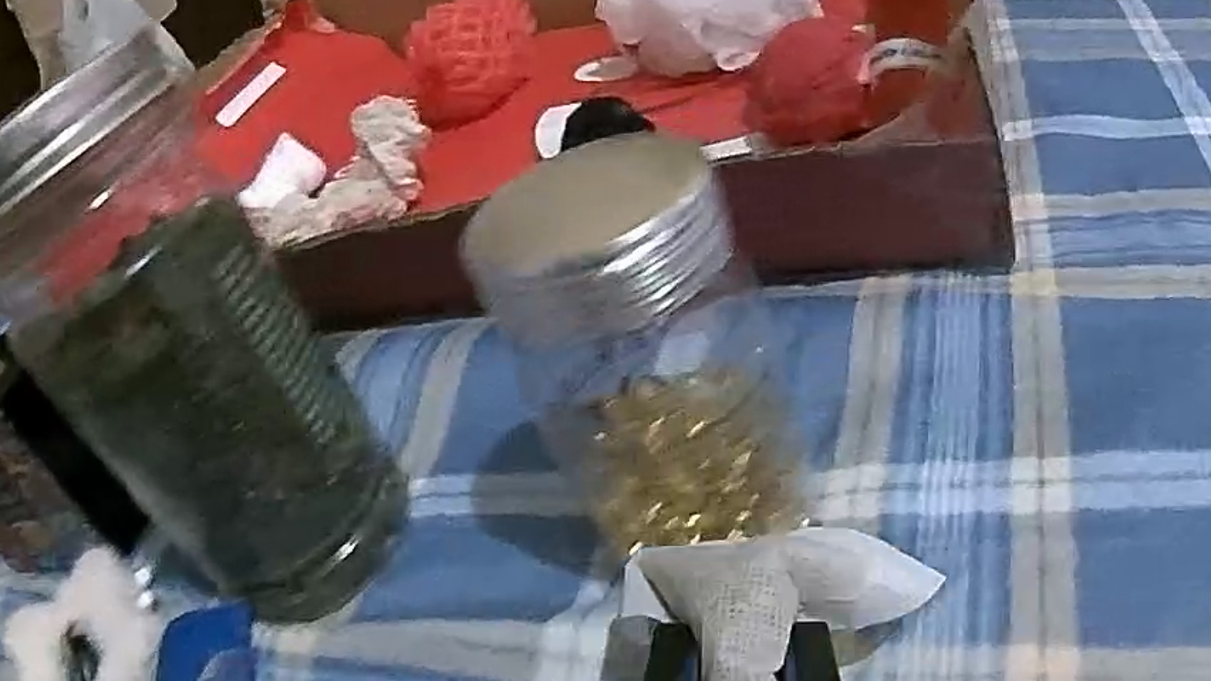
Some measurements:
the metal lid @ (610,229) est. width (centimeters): 4
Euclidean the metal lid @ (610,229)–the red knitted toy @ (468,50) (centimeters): 27
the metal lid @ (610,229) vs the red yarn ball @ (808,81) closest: metal lid
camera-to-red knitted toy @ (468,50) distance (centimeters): 33
